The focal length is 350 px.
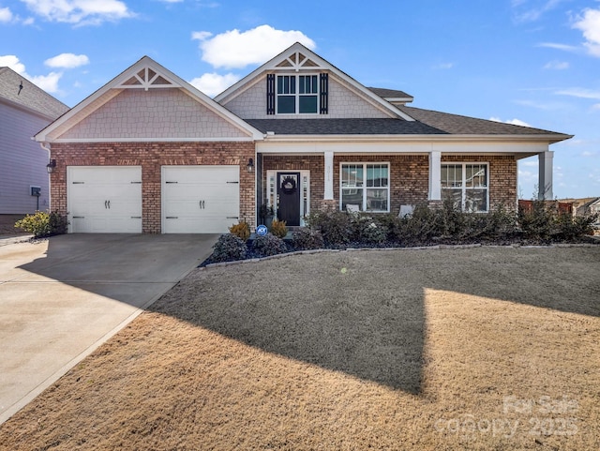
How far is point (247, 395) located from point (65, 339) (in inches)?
93.9

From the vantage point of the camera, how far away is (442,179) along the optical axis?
42.3 ft

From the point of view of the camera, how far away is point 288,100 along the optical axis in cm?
1323

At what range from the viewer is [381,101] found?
12.9 meters

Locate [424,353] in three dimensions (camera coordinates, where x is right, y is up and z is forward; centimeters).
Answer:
(119, -123, 337)

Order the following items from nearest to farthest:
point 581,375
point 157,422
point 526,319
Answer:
1. point 157,422
2. point 581,375
3. point 526,319

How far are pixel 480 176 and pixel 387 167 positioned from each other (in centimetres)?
341

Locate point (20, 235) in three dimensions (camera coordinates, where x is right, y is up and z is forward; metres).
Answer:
(-9.96, -0.37, 12.50)

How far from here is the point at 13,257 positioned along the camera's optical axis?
8078 mm

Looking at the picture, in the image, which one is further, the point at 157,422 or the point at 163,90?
the point at 163,90

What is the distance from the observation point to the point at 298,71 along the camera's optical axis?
13000 mm

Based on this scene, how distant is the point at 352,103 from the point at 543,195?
699 centimetres

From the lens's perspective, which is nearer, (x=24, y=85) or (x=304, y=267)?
(x=304, y=267)

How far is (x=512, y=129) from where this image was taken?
37.7 ft

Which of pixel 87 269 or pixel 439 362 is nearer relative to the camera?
pixel 439 362

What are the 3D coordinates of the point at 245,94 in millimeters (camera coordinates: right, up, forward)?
(-2078, 4973, 13312)

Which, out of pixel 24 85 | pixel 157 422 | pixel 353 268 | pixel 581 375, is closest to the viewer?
pixel 157 422

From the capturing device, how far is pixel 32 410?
2.68 m

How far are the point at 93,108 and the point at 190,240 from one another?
5647 millimetres

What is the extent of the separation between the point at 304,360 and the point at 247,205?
817 cm

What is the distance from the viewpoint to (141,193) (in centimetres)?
1134

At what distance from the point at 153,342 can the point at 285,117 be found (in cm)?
1090

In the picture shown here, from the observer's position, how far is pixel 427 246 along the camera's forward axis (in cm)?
823
